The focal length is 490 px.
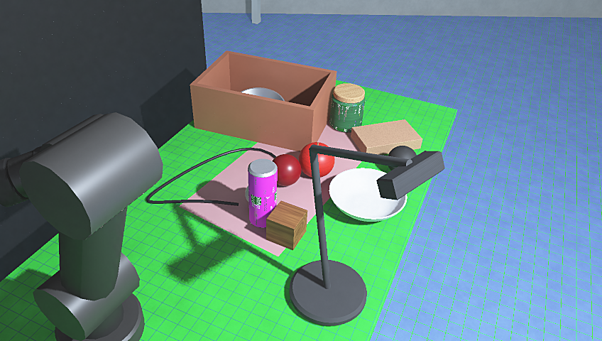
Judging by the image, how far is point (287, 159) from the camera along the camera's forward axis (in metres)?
1.022

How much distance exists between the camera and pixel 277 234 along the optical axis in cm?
90.8

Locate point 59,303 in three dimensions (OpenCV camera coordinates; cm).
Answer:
(-31.1, 17.2, 63.8)

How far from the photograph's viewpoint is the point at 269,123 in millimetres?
1138

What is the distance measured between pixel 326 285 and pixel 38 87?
0.741 metres

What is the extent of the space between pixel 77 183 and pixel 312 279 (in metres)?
0.478

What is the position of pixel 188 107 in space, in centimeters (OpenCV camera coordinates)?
(-36.7, -20.5, 161.1)

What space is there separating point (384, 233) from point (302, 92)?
485 mm

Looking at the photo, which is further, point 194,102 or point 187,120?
point 187,120

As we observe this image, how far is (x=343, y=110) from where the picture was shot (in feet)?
3.894

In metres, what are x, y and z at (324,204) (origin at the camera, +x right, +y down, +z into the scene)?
(0.048, 0.071, 1.017)

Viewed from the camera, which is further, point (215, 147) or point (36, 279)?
point (215, 147)

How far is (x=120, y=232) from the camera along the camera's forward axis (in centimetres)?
57.9

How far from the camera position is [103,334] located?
71.7 cm

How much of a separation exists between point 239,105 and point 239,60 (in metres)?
0.205

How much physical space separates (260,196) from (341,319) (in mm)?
262

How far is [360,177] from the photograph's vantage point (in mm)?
1058

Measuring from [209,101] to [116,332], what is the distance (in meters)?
0.589

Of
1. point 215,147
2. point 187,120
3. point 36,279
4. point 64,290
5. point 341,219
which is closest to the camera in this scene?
point 64,290

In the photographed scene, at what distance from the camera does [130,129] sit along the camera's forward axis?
516 millimetres

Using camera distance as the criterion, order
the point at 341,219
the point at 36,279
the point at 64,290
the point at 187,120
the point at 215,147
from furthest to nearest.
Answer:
the point at 187,120 → the point at 215,147 → the point at 341,219 → the point at 36,279 → the point at 64,290

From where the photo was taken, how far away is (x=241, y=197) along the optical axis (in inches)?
40.35
